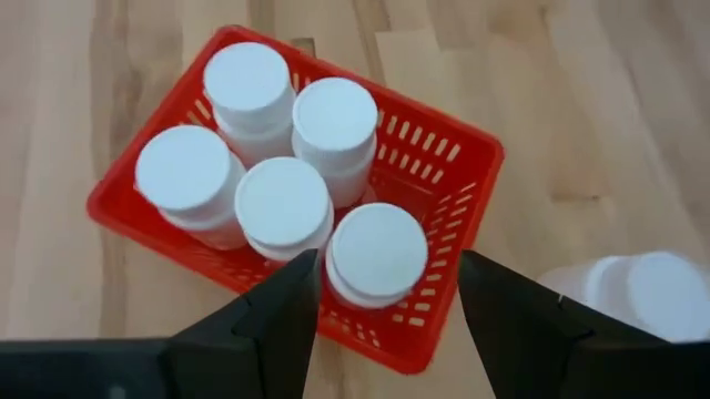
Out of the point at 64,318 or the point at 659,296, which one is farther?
the point at 64,318

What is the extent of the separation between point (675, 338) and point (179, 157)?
0.200 metres

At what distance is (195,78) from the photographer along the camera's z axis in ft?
0.547

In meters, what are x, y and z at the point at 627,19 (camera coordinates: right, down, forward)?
(0.212, -0.145, 0.280)

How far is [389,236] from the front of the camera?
13.5 cm

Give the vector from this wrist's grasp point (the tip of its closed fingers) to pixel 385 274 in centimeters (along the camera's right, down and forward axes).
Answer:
(0.0, 0.7, 2.3)

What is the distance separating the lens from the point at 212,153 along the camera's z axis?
140 mm

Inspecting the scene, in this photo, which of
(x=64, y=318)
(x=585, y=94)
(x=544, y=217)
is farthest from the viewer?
(x=585, y=94)

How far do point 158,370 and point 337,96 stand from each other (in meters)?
0.131

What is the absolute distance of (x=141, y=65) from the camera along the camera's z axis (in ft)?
0.764

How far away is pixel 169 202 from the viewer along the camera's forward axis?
0.133 metres

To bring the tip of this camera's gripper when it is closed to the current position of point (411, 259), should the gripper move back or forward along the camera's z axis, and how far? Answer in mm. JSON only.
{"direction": "forward", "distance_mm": 24}

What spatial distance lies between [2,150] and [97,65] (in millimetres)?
73

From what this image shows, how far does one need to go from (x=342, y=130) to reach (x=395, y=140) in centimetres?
5.3

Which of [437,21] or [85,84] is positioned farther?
[437,21]

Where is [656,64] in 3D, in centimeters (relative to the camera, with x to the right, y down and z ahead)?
(22.4, -10.4, 26.7)

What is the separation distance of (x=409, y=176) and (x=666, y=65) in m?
0.227

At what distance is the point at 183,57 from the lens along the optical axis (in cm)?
23.8

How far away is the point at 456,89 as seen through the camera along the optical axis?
246 mm

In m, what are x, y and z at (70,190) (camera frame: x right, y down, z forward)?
(-0.165, -0.007, 0.204)

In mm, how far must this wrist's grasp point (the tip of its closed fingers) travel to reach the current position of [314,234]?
37

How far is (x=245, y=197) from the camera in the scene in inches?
5.29

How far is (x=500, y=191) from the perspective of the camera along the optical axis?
225 millimetres

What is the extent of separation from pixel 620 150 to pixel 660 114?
48 mm

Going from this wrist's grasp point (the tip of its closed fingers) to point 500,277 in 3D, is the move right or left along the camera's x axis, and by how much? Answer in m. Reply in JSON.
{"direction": "right", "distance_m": 0.023}

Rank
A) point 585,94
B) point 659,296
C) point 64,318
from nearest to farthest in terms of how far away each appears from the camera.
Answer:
point 659,296, point 64,318, point 585,94

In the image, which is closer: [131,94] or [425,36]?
[131,94]
